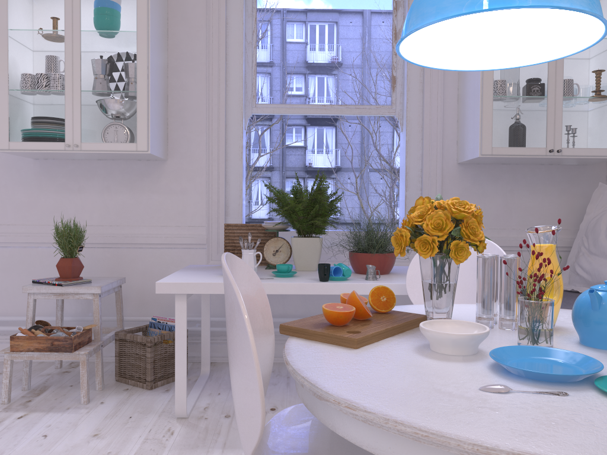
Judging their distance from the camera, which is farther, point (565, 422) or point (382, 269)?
point (382, 269)

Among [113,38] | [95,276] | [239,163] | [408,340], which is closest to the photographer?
[408,340]

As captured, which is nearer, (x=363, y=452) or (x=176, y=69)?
(x=363, y=452)

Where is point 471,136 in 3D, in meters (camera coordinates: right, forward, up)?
(0.96, 3.01, 0.52)

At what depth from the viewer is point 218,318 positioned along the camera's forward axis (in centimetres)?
321

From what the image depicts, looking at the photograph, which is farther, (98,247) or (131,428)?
(98,247)

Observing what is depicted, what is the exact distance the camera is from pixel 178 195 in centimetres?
325

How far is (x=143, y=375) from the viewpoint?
2.74m

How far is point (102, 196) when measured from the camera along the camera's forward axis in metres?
3.24

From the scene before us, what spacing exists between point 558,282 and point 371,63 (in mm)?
2387

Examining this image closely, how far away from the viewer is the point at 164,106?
3.16 m

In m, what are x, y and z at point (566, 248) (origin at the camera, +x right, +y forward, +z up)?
(1.65, 3.29, -0.13)

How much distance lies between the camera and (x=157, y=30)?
298 centimetres

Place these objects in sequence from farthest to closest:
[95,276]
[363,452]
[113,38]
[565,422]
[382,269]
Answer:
[95,276], [113,38], [382,269], [363,452], [565,422]

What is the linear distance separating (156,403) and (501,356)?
1.94m

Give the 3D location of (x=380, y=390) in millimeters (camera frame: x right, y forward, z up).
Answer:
(129, 876, -272)

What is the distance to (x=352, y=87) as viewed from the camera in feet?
11.1

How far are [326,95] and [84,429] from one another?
233cm

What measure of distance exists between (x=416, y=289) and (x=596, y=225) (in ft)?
5.15

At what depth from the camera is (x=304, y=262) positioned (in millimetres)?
2697

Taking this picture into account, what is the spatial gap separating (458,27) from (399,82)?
5.48ft

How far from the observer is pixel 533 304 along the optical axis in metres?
1.14

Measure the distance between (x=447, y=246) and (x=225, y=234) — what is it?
1.78 m
